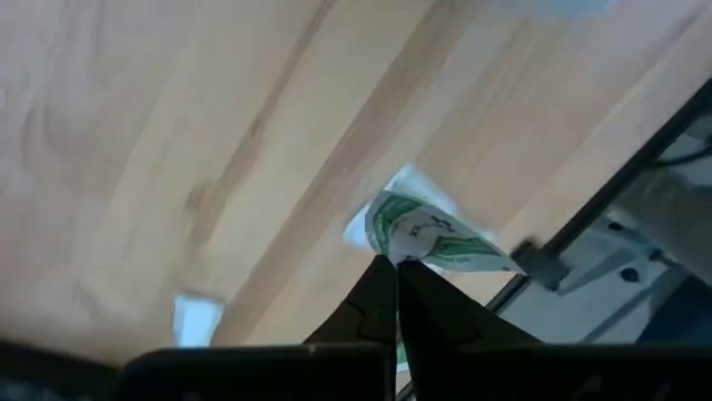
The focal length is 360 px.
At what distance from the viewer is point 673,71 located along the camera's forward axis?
0.220 meters

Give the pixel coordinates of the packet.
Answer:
(392, 253)

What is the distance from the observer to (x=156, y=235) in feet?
0.714

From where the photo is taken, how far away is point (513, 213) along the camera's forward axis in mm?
253

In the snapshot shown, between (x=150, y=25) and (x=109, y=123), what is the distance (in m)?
0.055

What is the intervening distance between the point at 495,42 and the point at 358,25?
7.6 centimetres

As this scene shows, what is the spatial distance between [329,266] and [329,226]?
0.033 m

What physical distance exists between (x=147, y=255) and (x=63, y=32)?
0.126m

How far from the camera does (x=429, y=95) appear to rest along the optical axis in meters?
0.203

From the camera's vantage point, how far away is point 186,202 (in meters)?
0.210

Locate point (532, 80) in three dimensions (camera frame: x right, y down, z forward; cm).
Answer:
(10.1, -7.2, 20.8)

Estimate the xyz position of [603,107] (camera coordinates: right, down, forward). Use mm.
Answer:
(154, -61, 224)

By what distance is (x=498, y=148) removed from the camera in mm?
226

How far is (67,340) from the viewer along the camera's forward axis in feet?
0.804

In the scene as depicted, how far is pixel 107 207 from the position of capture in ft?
0.670

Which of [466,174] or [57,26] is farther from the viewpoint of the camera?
[466,174]

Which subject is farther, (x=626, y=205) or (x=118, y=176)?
(x=626, y=205)
